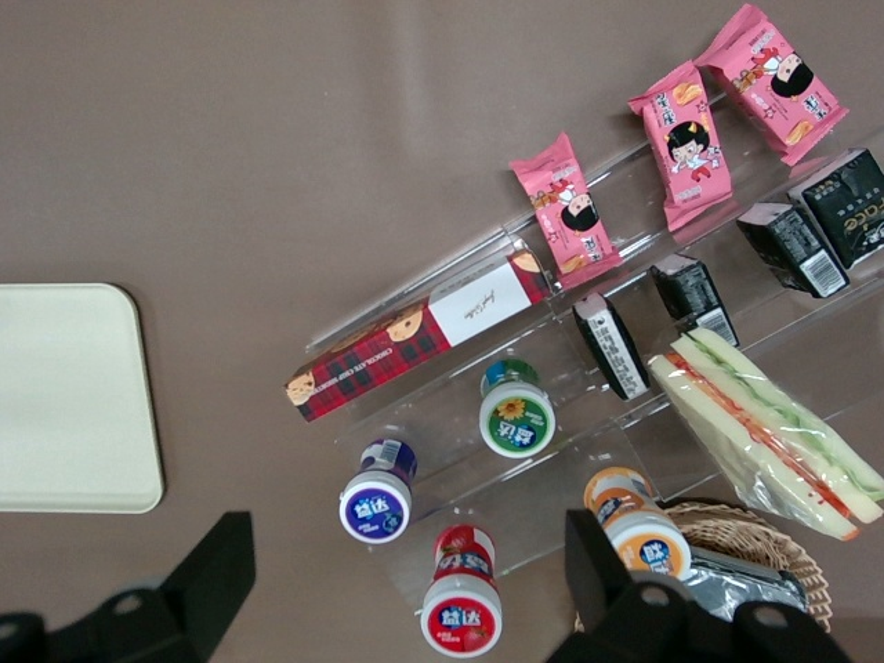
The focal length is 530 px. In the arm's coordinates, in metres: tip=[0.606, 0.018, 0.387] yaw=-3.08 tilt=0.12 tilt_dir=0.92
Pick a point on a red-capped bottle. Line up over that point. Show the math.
Red-capped bottle: at (462, 609)
Spot straight below the gripper: (464, 322)
Gap right in the picture ~ 0.002 m
Gap up in the picture ~ -0.171 m
Picture right, in the arm's axes = (cos(yaw), sin(yaw)) = (cos(-3.08), sin(-3.08)) = (-0.998, -0.062)
Picture up, in the arm's axes = (-sin(yaw), cos(yaw)) = (0.062, -0.998)
Move = gap right * picture right + gap up * picture up = 0.002 * (-0.998, -0.062) + (-0.171) * (0.062, -0.998) = (-0.013, 0.171) m
Target = tip + move = (0.606, 0.018) + (-0.013, 0.171) = (0.593, 0.189) m
Length of the move = sqrt((-0.013)**2 + 0.171**2) = 0.171 m
Lined up before the move (within 0.02 m)? 0.171 >= 0.02, so no
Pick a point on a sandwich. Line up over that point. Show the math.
Sandwich: at (772, 433)
Spot straight below the gripper: (464, 322)
Gap right in the picture ~ 0.197 m
Gap up in the picture ~ -0.051 m
Picture right, in the arm's axes = (cos(yaw), sin(yaw)) = (cos(-3.08), sin(-3.08)) = (-0.998, -0.062)
Picture up, in the arm's axes = (-sin(yaw), cos(yaw)) = (0.062, -0.998)
Move = gap right * picture right + gap up * picture up = 0.197 * (-0.998, -0.062) + (-0.051) * (0.062, -0.998) = (-0.200, 0.039) m
Target = tip + move = (0.606, 0.018) + (-0.200, 0.039) = (0.406, 0.057) m
Length of the move = sqrt((-0.200)**2 + 0.039**2) = 0.204 m
Lined up before the move (within 0.02 m)? 0.204 >= 0.02, so no
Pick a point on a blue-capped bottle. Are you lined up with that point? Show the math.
Blue-capped bottle: at (375, 503)
Spot straight below the gripper: (464, 322)
Gap right in the picture ~ -0.067 m
Gap up in the picture ~ -0.129 m
Picture right, in the arm's axes = (cos(yaw), sin(yaw)) = (cos(-3.08), sin(-3.08)) = (-0.998, -0.062)
Picture up, in the arm's axes = (-sin(yaw), cos(yaw)) = (0.062, -0.998)
Move = gap right * picture right + gap up * picture up = -0.067 * (-0.998, -0.062) + (-0.129) * (0.062, -0.998) = (0.059, 0.133) m
Target = tip + move = (0.606, 0.018) + (0.059, 0.133) = (0.665, 0.151) m
Length of the move = sqrt(0.059**2 + 0.133**2) = 0.145 m
Lined up (within 0.02 m)? 0.145 >= 0.02, so no
